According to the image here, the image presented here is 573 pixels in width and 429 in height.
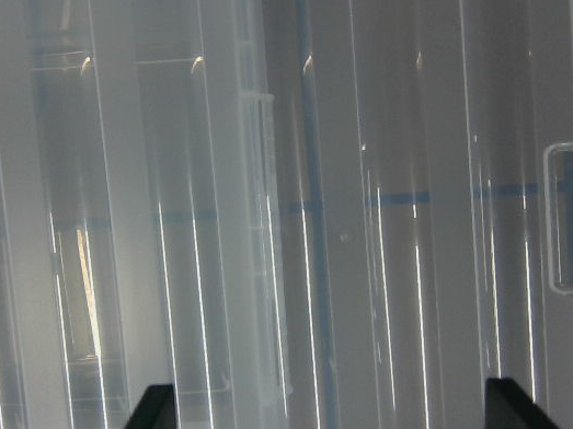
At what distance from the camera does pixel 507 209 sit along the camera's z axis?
476mm

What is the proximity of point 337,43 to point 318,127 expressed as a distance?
0.256ft

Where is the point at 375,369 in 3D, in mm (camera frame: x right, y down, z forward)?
(84, 147, 485)

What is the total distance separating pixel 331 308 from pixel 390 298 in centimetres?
5.6

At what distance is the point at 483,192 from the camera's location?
1.556 feet

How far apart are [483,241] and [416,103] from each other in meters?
0.144

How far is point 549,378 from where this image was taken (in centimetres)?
49.0

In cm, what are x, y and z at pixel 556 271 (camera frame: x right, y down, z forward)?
(25.5, 5.5, 48.2)

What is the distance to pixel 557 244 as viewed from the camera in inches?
18.88

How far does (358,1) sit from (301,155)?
148 millimetres

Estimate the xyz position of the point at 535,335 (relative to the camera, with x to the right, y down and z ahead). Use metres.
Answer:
(0.237, 0.116, 0.486)

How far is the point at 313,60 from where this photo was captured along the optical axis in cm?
46.1

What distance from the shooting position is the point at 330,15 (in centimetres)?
45.9

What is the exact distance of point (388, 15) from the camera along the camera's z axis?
0.460 meters

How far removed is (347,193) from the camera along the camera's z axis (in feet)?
1.546

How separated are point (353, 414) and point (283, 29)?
0.366m

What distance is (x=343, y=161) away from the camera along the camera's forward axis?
46.9 cm

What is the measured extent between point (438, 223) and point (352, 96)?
0.143 metres
